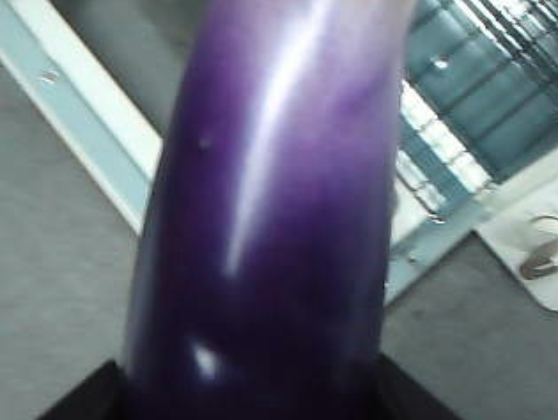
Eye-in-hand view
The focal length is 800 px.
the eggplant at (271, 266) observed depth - 3.6 inches
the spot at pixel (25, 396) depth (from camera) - 15.9 inches
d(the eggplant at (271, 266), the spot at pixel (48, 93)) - 14.5 inches
